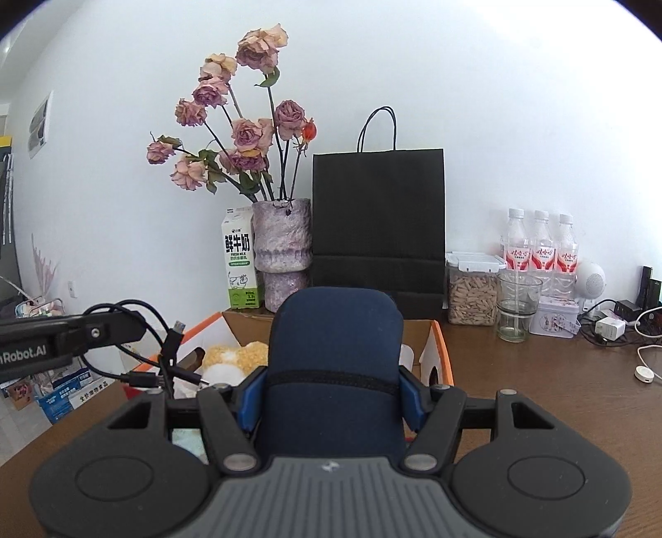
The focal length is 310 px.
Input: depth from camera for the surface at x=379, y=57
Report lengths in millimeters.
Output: 525
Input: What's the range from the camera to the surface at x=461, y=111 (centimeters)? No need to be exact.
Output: 52
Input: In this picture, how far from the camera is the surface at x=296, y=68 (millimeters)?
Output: 583
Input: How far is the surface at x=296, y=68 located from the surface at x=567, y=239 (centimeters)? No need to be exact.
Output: 72
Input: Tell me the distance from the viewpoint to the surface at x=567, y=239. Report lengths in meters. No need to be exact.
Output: 0.49
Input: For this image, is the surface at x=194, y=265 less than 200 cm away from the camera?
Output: yes
